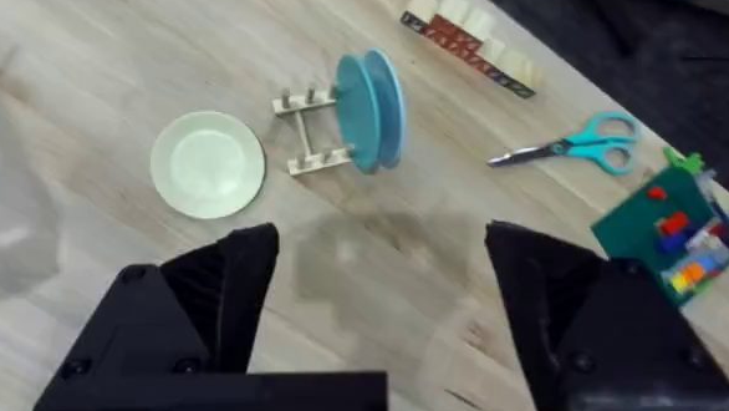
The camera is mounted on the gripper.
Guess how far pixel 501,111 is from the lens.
55.3 cm

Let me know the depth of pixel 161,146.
48.5 cm

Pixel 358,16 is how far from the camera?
53.0 cm

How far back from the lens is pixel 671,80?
161.7 cm

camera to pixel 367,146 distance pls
45.3 cm

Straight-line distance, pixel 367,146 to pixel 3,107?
36.8 cm

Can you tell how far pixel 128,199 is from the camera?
48.3 cm

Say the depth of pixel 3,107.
46.9 cm

